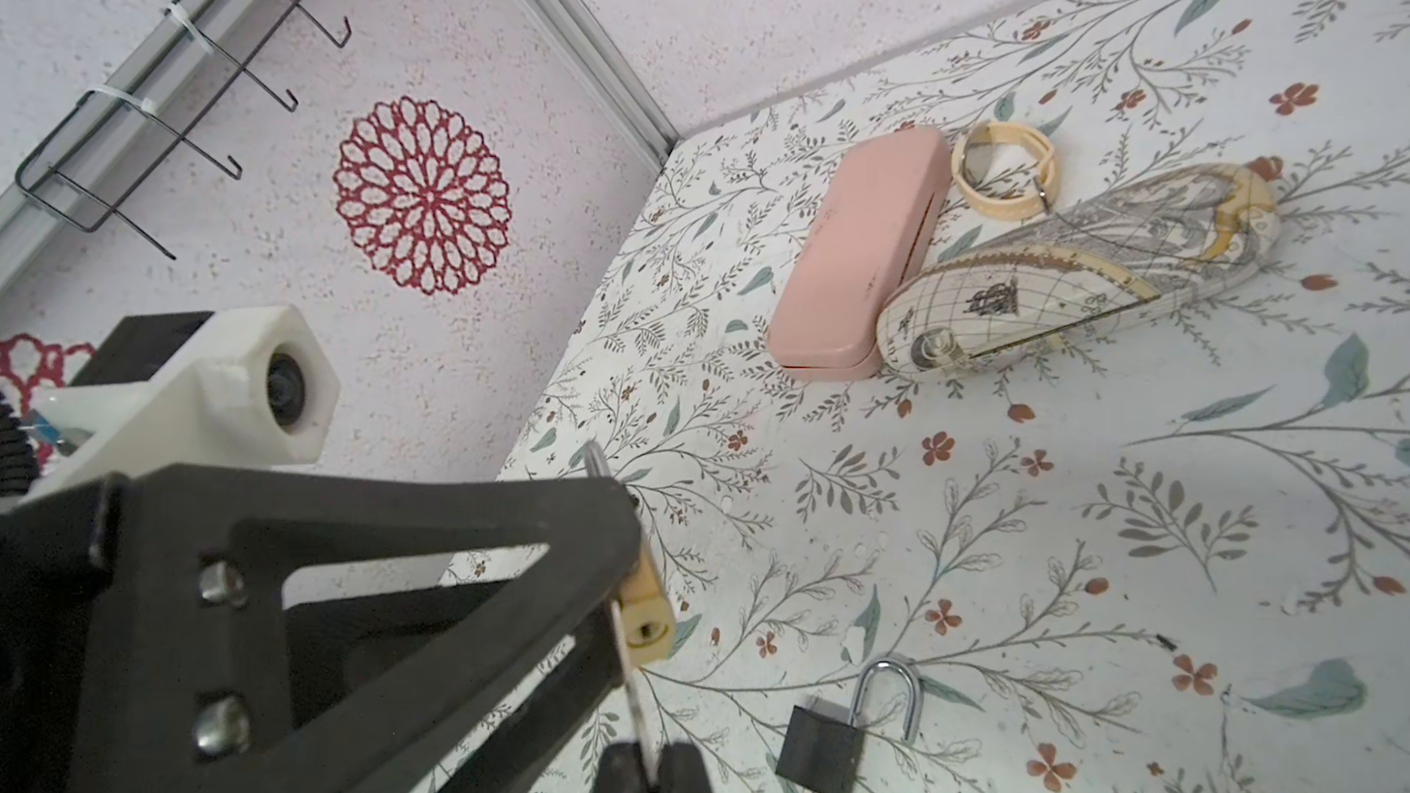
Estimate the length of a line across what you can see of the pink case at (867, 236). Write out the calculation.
Physical span ≈ 16.7 cm
Edges: (810, 380), (911, 128)
Span in pixels = √((911 - 810)² + (380 - 128)²) = 271 px
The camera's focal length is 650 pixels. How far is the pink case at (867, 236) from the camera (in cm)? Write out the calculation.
Depth = focal length · physical span / span in pixels = 650 · 16.7 / 271 = 40.1 cm
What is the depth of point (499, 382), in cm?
68.0
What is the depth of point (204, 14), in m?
0.48
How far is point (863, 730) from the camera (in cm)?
27.5
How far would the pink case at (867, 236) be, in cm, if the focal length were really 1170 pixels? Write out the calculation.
Depth = focal length · physical span / span in pixels = 1170 · 16.7 / 271 = 72.1 cm
